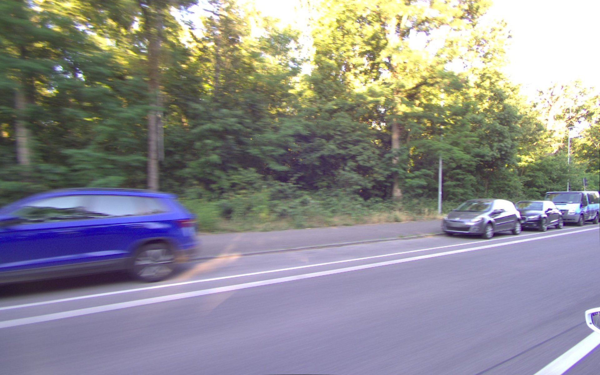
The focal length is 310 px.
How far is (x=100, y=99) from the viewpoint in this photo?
10387 millimetres

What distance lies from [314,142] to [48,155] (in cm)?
1357

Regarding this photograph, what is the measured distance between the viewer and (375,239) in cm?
1040

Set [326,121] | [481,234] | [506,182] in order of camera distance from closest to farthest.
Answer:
1. [481,234]
2. [326,121]
3. [506,182]

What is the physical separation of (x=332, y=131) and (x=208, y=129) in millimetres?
8586

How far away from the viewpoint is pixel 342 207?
15.4 metres

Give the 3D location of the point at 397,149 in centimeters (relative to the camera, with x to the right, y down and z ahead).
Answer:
(542, -222, 1750)

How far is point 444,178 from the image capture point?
22.2 m

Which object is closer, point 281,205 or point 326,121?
point 281,205

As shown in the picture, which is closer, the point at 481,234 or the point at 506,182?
the point at 481,234

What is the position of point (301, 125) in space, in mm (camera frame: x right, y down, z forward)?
(-57, -3084, 15417)

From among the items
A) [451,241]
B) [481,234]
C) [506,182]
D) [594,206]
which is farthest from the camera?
[506,182]

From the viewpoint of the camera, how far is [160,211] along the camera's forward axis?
560 centimetres

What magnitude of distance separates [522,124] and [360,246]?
31.2 m

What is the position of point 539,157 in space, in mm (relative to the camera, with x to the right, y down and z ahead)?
(22778, -2960, 29521)

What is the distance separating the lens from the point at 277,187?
1538 centimetres

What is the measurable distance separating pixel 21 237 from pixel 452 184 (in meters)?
26.1

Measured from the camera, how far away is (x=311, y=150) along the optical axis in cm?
1789

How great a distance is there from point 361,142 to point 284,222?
7.98 meters

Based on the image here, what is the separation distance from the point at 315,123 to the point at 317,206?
7266 millimetres

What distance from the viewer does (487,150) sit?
74.9 ft

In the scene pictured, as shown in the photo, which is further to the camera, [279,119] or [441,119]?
[441,119]

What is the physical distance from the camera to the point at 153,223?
17.8 feet
